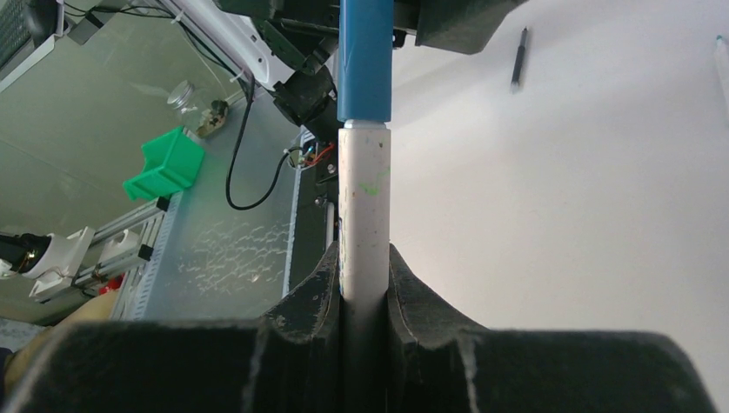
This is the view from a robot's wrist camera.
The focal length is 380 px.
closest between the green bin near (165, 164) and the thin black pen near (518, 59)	thin black pen
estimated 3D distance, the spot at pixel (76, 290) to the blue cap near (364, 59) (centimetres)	105.3
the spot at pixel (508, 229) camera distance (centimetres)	38.9
